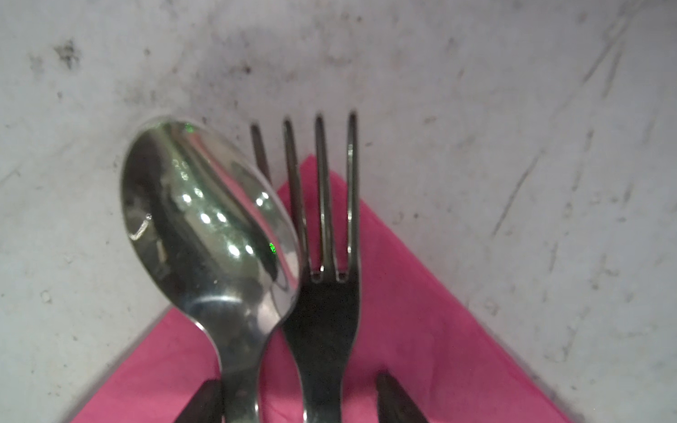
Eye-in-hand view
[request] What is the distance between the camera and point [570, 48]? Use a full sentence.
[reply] Point [570, 48] is at a depth of 7.6 centimeters.
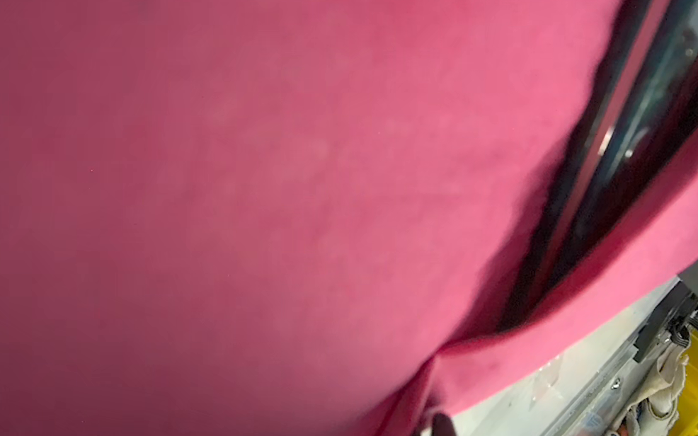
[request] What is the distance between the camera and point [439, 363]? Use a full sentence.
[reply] Point [439, 363] is at a depth of 8.0 centimeters.
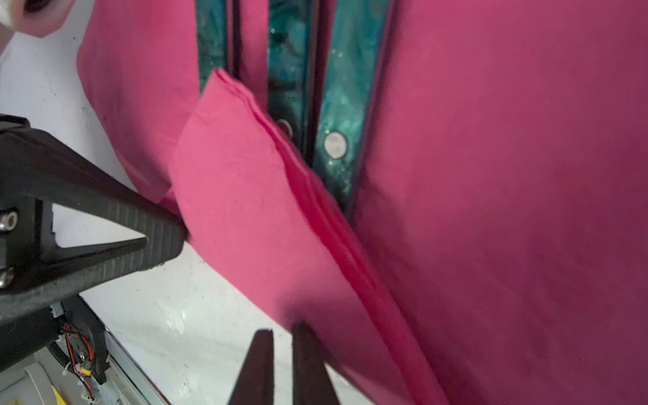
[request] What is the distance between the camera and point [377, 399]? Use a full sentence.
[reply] Point [377, 399] is at a depth of 9.4 centimeters.
